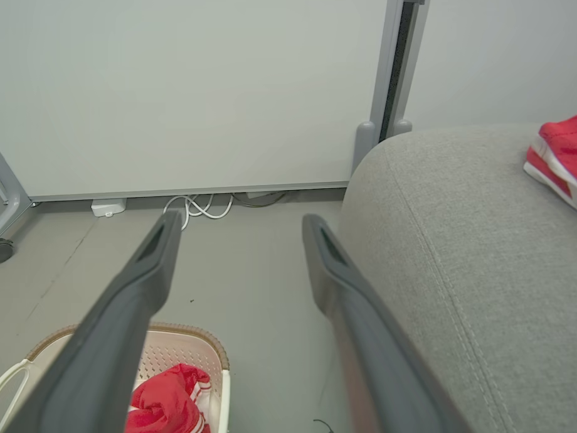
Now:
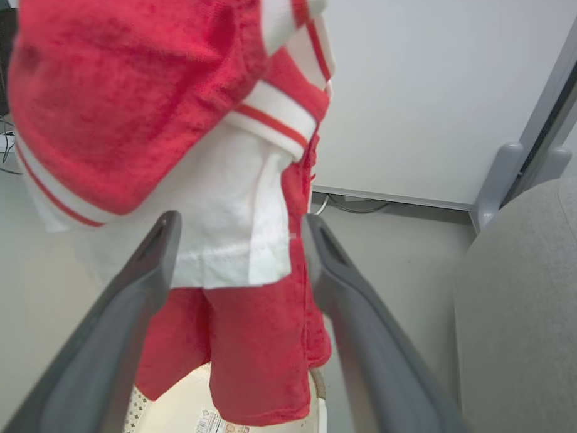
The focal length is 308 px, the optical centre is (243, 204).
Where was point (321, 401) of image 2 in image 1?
[225, 372]
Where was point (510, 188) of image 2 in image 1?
hidden
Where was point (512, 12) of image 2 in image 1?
[337, 14]
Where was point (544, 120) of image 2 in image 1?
[384, 100]
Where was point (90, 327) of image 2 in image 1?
on the gripper
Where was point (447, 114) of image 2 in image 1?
[309, 105]
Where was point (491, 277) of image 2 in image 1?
[351, 227]
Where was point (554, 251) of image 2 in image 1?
[381, 191]
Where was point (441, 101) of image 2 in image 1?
[302, 95]
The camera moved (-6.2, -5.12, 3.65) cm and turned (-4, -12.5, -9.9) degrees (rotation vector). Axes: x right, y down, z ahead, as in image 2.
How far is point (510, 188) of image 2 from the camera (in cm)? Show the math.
In image 1: hidden, so can't triangulate
Depth ≈ 61.6 cm
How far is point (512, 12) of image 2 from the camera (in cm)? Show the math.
In image 1: (337, 14)
Lens distortion: too large to triangulate
Depth ≈ 44.4 cm
